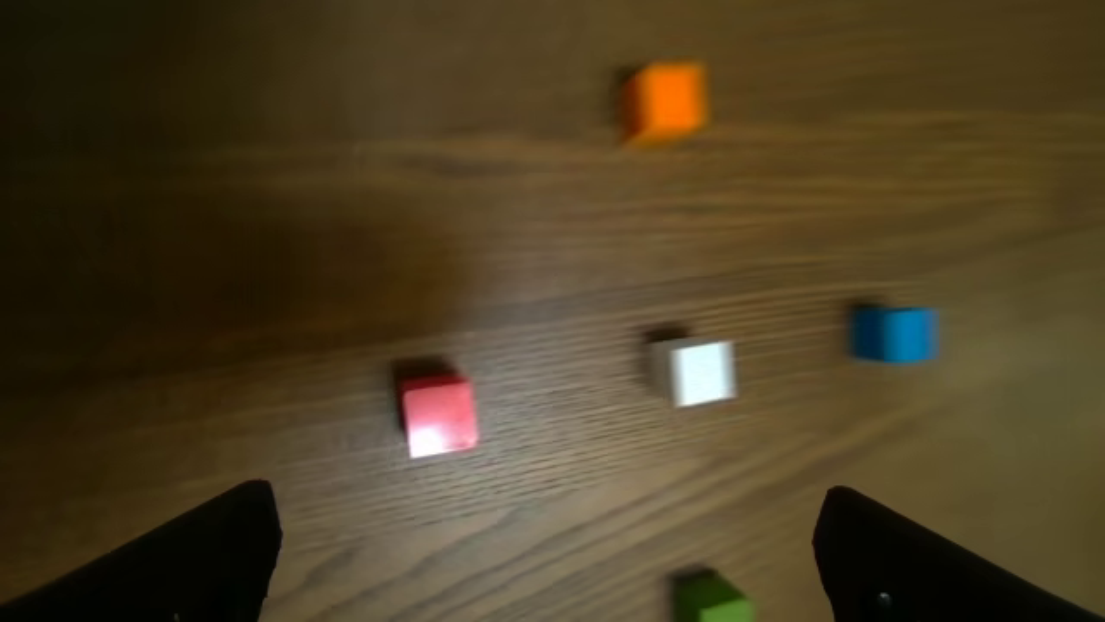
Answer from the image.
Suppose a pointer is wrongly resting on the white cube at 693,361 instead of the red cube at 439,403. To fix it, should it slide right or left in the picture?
left
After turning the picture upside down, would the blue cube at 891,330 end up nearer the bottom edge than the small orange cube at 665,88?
no
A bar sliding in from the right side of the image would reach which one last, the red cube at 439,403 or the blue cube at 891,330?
the red cube
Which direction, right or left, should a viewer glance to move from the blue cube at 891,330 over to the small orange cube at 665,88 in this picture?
left
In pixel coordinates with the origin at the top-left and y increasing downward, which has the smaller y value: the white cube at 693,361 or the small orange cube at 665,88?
the small orange cube
